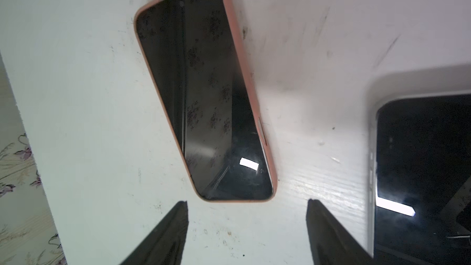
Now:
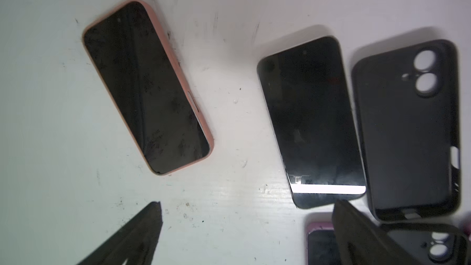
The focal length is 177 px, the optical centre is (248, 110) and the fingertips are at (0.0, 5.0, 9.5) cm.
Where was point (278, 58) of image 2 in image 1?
[423, 108]
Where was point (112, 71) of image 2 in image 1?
[160, 64]
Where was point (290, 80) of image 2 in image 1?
[430, 146]
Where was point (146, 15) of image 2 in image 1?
out of view
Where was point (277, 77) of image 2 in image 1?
[409, 134]
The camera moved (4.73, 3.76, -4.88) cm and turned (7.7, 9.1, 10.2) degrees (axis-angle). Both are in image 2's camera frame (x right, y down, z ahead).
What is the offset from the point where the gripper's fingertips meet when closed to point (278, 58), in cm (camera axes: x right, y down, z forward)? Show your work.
Same point in image 1: (423, 108)
Lens distortion: small
Without the rotation = (423, 108) rotated by (-7.7, -9.1, -10.2) degrees = (374, 106)
Disparity in x = 374 - 278 = 96 px
Pixels from centre = 374 - 248 = 126 px
Depth = (focal length · move right - pixels from centre · move ahead) / disparity = (177 · 4.73 - 126 · (-4.88)) / 96 = (837.21 - (-614.88)) / 96 = 1452.09 / 96 = 15.1 cm
Right of the camera ≈ 2.5 cm
Down from the camera ≈ -4.1 cm
From the fingertips = (right, down, depth) - fingertips = (2.5, -4.1, 15.1) - (0.0, 5.0, 9.5) = (2.5, -9.1, 5.6) cm
Between the fingers? no
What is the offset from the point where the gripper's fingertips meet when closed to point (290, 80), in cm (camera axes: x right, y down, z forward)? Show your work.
Same point in image 1: (430, 146)
Lens distortion: small
Without the rotation = (430, 146) rotated by (-7.7, -9.1, -10.2) degrees = (388, 138)
Disparity in x = 388 - 290 = 98 px
Pixels from centre = 388 - 248 = 140 px
Depth = (focal length · move right - pixels from centre · move ahead) / disparity = (177 · 4.73 - 140 · (-4.88)) / 98 = (837.21 - (-683.2)) / 98 = 1520.41 / 98 = 15.5 cm
Right of the camera ≈ 3.7 cm
Down from the camera ≈ -2.4 cm
From the fingertips = (right, down, depth) - fingertips = (3.7, -2.4, 15.5) - (0.0, 5.0, 9.5) = (3.7, -7.4, 6.0) cm
Between the fingers? no
